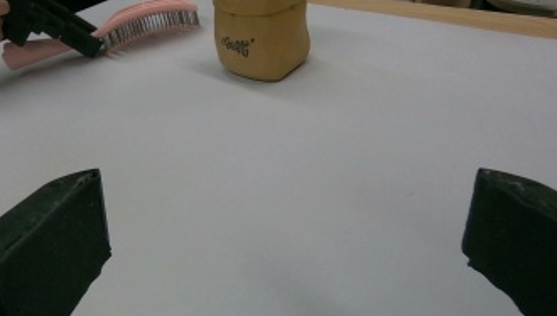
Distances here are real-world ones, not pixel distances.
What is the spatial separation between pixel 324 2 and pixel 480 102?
12.18 inches

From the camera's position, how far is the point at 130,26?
416 millimetres

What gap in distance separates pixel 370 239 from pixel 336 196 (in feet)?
0.107

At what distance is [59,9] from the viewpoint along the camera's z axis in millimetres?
385

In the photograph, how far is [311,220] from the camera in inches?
7.84

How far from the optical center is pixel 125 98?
328mm

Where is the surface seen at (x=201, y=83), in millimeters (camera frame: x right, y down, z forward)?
(-71, -68, 331)

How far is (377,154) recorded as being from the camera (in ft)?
0.765

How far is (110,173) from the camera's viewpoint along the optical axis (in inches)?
9.77

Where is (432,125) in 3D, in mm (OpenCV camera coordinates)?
(101, -21, 249)

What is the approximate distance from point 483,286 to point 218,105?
216mm

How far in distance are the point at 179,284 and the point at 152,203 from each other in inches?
2.48

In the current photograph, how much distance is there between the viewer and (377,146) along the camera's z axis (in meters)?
0.240

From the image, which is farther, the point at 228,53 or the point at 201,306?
the point at 228,53

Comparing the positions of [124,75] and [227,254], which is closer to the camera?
[227,254]

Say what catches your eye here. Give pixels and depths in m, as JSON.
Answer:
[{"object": "pouch", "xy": [262, 24], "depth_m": 0.283}]

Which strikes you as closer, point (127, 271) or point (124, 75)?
point (127, 271)

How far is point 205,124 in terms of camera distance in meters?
0.281
